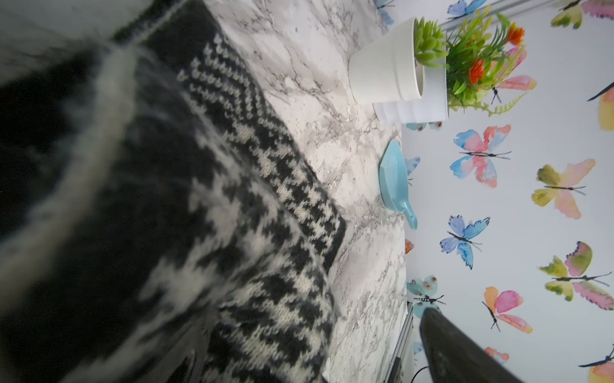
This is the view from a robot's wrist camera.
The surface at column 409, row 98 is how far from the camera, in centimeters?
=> 29.4 cm
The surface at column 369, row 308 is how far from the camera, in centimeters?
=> 37.9 cm
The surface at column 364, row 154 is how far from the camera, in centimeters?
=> 36.6 cm
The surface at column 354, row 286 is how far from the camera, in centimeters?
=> 32.6 cm
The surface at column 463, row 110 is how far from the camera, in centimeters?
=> 57.3 cm
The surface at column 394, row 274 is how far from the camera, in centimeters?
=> 53.0 cm
